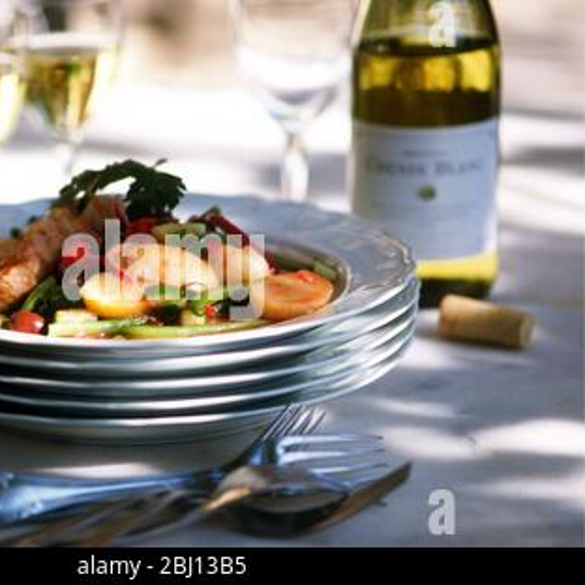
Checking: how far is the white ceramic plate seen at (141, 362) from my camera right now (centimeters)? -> 85.8 centimeters
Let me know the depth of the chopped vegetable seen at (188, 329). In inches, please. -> 35.7 inches
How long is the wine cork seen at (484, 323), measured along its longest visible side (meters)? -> 0.044 meters
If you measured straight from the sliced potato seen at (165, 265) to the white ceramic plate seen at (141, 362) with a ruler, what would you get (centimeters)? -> 8.0 centimeters
